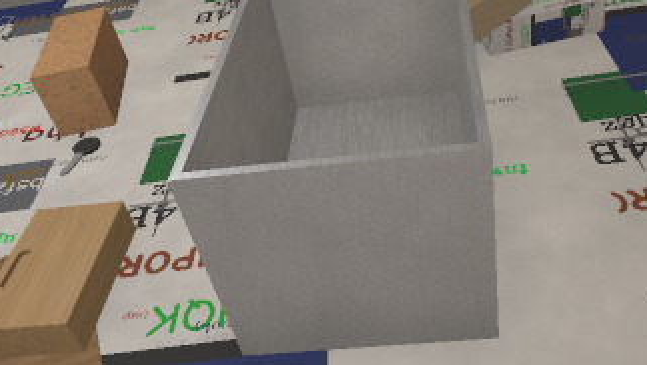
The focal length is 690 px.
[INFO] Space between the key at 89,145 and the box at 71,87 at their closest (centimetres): 1.6
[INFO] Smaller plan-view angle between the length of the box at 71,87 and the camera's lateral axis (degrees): 83
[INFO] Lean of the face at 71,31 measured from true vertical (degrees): 90
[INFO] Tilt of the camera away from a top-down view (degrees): 54
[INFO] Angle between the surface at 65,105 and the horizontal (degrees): 90
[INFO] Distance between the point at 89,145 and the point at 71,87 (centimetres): 5.2
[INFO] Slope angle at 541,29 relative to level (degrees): 90
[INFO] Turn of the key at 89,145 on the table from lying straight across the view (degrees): 73
